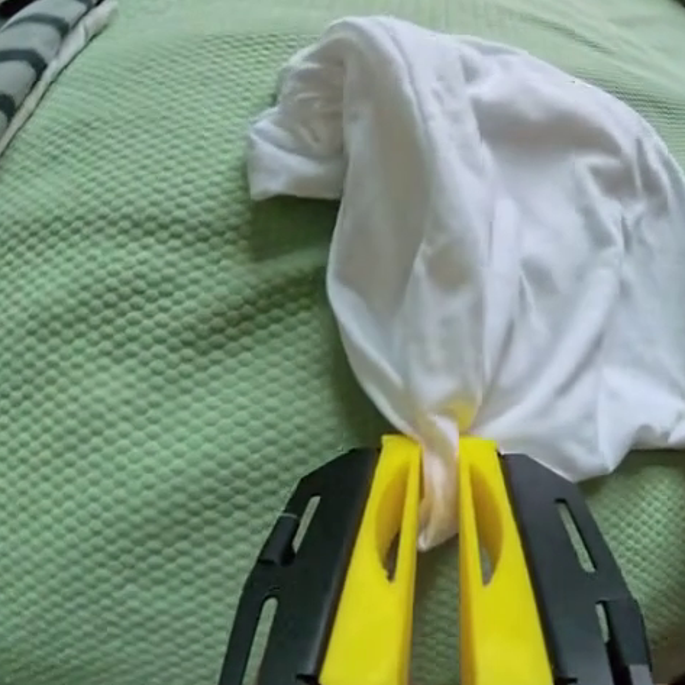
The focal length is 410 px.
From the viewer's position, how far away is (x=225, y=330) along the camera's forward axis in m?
0.198

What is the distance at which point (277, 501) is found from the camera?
0.176 meters

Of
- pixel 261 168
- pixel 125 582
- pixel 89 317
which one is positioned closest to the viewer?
pixel 125 582

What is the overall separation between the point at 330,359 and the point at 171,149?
5.92 inches

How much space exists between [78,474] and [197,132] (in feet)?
0.609

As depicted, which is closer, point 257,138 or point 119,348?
point 119,348

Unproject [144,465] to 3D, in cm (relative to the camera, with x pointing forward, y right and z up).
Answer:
(17.4, -9.3, -5.0)

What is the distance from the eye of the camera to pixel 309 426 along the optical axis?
7.35 inches

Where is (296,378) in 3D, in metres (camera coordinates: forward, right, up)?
(0.194, -0.022, -0.016)

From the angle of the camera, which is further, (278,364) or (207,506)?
(278,364)

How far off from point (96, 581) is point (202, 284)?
148 mm

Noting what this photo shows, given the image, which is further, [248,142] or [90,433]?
[248,142]

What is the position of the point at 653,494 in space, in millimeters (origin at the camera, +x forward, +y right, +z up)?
(194, 196, -87)

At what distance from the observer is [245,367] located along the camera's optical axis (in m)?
0.195

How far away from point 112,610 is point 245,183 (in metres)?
0.220

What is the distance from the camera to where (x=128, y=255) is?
0.648 feet

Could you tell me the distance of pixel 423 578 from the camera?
16.7cm

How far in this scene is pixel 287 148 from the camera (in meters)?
0.217

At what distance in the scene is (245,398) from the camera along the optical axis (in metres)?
0.188

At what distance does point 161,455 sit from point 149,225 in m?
0.113

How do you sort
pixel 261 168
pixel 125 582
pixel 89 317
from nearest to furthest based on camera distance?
pixel 125 582 < pixel 89 317 < pixel 261 168

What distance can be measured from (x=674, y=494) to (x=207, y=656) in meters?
0.301

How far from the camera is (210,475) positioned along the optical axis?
0.575 ft
